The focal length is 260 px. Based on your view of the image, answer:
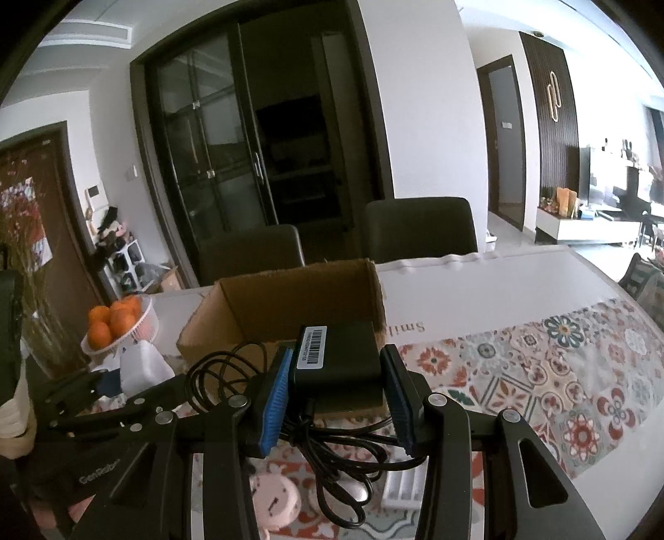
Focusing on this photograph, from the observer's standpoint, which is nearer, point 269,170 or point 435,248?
point 435,248

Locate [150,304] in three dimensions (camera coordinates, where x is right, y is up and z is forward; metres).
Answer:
(-0.460, -0.046, 0.514)

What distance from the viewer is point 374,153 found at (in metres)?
1.290

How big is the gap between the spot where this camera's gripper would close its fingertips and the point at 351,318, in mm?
251

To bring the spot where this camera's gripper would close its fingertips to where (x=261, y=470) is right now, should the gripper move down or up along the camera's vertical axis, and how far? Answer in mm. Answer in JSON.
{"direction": "down", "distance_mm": 187}

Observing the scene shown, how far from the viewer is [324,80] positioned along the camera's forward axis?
1.177m

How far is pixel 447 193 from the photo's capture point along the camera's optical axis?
1297mm

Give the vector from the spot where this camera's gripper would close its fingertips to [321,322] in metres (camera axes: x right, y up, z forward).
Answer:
(-0.023, -0.018, 0.255)

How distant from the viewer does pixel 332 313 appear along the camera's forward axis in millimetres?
375

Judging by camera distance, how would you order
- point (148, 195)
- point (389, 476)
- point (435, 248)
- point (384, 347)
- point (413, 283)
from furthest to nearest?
point (148, 195) > point (435, 248) > point (413, 283) > point (389, 476) > point (384, 347)

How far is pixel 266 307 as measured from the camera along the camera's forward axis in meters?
0.373

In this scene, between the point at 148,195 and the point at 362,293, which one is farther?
the point at 148,195

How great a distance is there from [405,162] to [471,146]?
0.420 metres

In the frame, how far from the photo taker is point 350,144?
139.1cm

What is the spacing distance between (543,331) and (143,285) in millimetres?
2123

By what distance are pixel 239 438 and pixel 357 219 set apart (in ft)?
5.466

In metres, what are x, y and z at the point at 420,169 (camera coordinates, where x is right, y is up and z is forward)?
(0.457, 0.634, 1.236)

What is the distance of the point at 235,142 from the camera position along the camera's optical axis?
4.236 ft

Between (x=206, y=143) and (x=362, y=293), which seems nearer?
(x=362, y=293)

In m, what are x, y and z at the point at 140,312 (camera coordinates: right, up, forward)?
(-0.538, -0.071, 0.553)

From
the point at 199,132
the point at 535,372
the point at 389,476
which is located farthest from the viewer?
the point at 199,132

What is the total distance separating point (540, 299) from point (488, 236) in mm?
1488

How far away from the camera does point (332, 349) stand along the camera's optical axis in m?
0.115

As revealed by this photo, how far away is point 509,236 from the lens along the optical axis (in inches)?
89.95

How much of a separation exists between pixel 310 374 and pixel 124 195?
2.100 meters

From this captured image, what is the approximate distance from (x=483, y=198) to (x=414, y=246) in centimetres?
91.8

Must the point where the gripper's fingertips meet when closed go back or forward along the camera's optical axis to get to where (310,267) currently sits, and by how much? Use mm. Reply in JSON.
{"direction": "forward", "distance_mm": 213}
